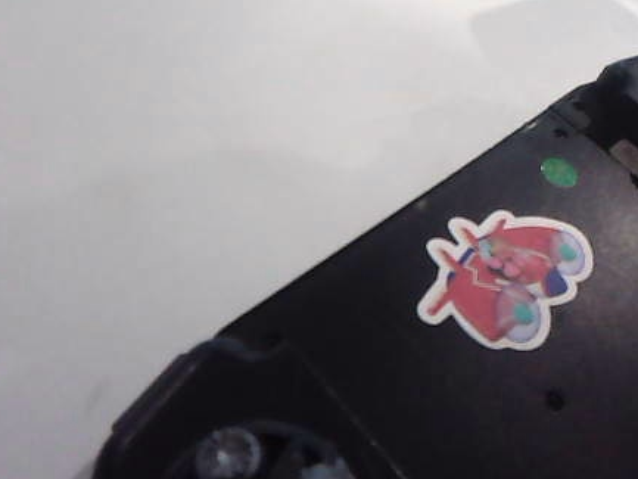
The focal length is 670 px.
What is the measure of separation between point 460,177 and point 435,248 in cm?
2.4

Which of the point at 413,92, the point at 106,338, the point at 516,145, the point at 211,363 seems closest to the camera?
the point at 211,363

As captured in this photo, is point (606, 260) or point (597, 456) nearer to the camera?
point (597, 456)

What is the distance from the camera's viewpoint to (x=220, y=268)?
172mm

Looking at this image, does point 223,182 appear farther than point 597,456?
Yes

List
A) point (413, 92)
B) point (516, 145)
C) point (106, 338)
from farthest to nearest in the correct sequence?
point (413, 92) → point (516, 145) → point (106, 338)

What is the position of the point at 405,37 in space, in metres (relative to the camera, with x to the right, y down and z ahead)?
(0.031, -0.072, 0.232)

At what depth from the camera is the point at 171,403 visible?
0.12 meters

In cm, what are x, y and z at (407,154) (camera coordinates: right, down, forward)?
(2.7, -2.7, 20.5)

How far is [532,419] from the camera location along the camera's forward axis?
13.7cm

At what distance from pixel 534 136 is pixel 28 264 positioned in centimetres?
13.3

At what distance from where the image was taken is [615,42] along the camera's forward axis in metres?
0.26

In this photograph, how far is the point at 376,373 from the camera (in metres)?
0.14

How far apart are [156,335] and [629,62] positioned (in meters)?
0.15

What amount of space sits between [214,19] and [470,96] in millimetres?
89

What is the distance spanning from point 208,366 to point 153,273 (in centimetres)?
5.1

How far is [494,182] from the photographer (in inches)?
6.67

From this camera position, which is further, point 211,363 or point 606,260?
point 606,260

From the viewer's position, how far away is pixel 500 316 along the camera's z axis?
14.8cm

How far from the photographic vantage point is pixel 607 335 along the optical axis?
15.1cm

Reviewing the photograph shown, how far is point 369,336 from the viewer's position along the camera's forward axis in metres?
0.14

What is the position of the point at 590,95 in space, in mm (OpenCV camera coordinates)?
(81, -43, 193)

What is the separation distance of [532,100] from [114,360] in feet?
0.53
